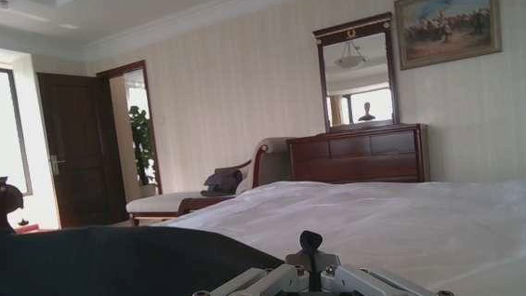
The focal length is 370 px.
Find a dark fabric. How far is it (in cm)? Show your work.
Pixel: (223, 182)
Edges: (205, 181), (240, 181)
Apparent size = 240 − 205 = 35 px
Real size ≈ 36.9 cm
Distance from the camera = focal length × real size / apparent size = 370 × 36.9 / 35 = 390.1 cm
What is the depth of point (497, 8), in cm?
288.7
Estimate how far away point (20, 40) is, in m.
4.18
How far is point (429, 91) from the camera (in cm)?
319.2
